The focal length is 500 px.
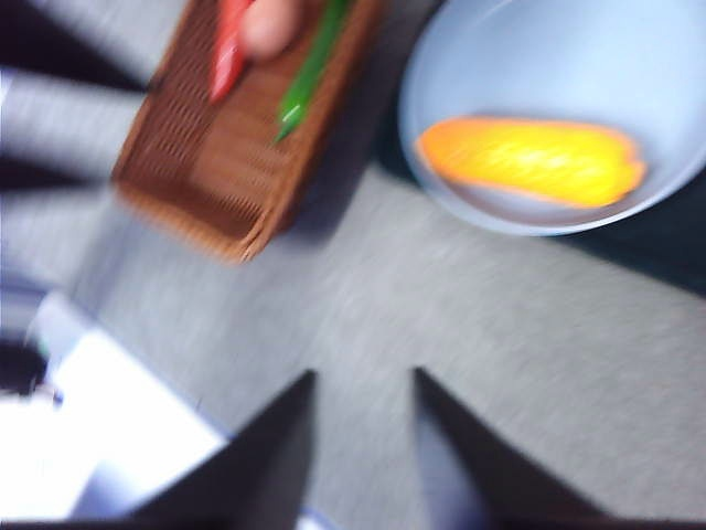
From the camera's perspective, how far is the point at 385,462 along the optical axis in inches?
13.63

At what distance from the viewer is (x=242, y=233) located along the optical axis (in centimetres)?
39.4

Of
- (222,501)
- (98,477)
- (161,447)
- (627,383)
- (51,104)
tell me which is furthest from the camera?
(51,104)

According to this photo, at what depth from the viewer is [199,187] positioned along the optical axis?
0.472 m

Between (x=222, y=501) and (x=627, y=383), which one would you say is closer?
(x=222, y=501)

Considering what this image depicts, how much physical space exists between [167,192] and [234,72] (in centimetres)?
12.5

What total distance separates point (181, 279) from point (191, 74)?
7.50 inches

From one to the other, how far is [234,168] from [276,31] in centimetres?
12.2

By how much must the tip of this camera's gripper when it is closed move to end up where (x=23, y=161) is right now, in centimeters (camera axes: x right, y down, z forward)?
(-14.1, -7.2, 8.4)

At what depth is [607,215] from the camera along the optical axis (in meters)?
0.285

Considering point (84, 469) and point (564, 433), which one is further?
point (84, 469)

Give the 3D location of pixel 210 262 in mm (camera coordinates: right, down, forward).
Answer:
(-140, -1, 459)

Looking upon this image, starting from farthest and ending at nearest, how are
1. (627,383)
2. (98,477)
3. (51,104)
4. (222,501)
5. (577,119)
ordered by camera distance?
(51,104), (98,477), (577,119), (627,383), (222,501)

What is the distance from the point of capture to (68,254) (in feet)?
1.841

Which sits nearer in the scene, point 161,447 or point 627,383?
point 627,383

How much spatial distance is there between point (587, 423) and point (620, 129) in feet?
0.592

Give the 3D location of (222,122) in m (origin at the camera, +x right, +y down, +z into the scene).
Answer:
(-0.132, -0.134, 0.473)

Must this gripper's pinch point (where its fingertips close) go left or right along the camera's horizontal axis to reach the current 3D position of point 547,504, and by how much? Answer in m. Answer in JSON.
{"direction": "right", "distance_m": 0.024}

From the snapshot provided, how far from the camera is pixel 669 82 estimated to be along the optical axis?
0.300 metres

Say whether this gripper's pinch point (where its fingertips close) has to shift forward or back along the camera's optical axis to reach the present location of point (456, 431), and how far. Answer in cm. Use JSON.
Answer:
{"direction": "back", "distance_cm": 3.6}

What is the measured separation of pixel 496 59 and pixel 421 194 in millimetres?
109

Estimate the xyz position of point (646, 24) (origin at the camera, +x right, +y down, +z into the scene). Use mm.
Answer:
(178, -149, 310)

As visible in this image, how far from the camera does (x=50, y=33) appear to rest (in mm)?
211

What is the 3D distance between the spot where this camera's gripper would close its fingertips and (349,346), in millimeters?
255

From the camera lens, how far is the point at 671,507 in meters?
0.269

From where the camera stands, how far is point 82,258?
549mm

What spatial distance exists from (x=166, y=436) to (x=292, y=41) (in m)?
0.370
